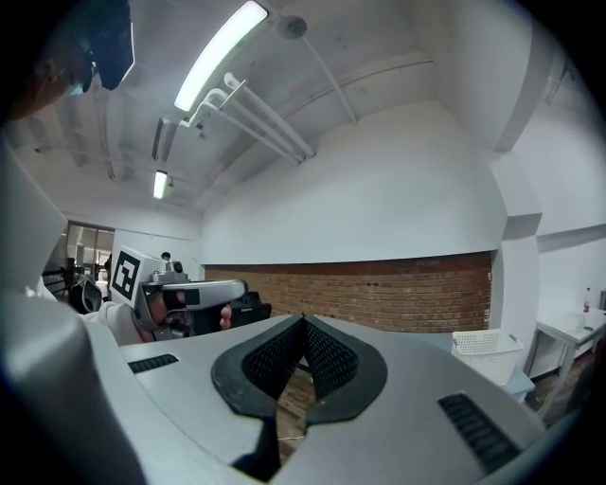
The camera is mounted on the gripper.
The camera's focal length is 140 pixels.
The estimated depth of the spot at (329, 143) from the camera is 156 cm.
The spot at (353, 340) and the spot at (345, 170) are 164 cm apart.
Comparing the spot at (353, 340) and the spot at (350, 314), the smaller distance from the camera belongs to the spot at (353, 340).
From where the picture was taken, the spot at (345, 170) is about 140 cm away.
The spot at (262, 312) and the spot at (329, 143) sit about 207 cm from each other.
